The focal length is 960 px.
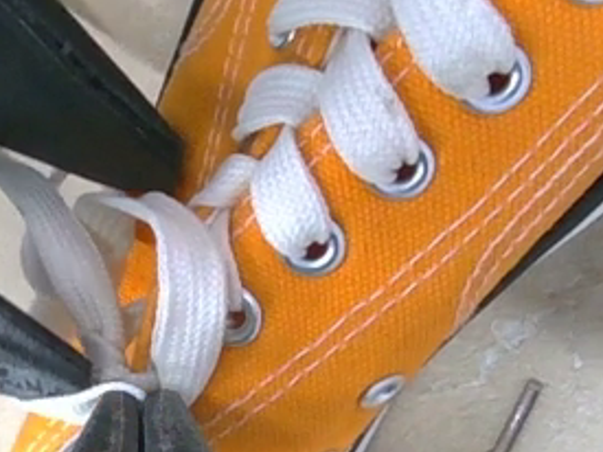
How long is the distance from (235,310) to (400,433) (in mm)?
72

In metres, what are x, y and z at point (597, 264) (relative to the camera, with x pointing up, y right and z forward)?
(-0.007, 0.050, 0.174)

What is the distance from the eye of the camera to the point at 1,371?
0.139 m

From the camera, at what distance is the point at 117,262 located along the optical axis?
15.7cm

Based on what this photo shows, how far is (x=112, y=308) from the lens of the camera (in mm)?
151

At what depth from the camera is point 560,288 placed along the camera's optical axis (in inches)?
7.00

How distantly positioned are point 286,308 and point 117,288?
0.030 meters

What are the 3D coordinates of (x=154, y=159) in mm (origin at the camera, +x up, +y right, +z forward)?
(11, -25, 162)

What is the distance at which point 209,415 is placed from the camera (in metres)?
0.148

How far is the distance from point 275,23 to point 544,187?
4.6 cm

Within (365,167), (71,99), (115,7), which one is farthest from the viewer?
(115,7)

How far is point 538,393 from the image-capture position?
0.183 m

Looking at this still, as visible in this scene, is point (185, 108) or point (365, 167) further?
point (185, 108)

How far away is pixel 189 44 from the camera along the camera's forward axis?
174 millimetres

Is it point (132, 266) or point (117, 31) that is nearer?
point (132, 266)

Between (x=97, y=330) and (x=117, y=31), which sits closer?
(x=97, y=330)

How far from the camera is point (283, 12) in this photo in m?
0.145

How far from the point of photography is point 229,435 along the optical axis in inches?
5.88

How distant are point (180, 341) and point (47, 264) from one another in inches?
1.28

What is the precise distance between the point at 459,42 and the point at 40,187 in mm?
76

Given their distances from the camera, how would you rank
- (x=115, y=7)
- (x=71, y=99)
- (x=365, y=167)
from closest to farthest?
(x=365, y=167) → (x=71, y=99) → (x=115, y=7)

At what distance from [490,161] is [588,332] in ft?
0.187

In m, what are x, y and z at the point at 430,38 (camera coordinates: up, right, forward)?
(0.023, 0.016, 0.127)
